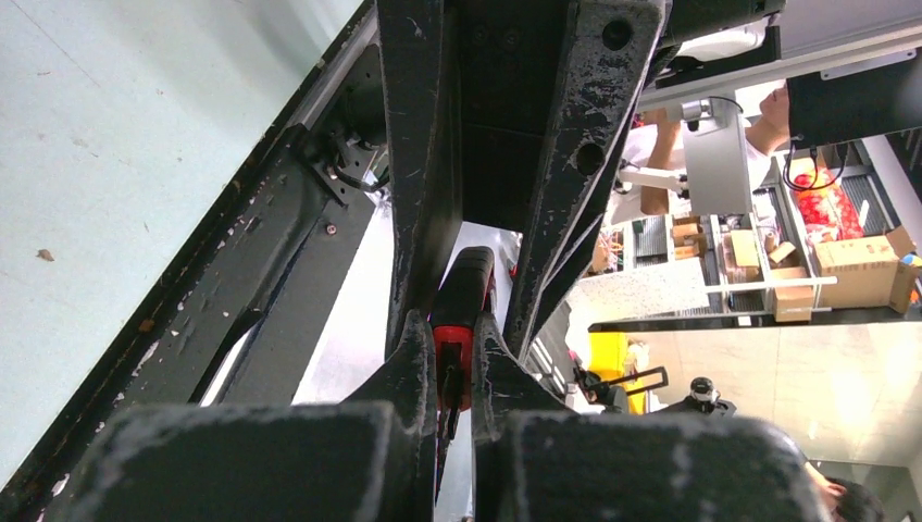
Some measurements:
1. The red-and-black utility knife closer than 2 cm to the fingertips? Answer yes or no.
yes
